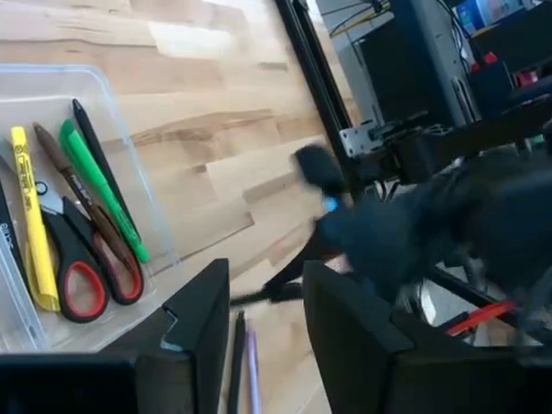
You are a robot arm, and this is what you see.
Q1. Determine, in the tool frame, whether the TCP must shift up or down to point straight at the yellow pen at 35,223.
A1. down

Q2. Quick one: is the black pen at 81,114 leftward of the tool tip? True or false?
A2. true

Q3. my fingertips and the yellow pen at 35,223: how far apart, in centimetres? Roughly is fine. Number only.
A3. 22

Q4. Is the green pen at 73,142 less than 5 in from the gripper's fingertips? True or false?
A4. false

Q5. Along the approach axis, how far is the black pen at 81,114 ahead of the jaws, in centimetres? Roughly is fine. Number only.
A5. 24

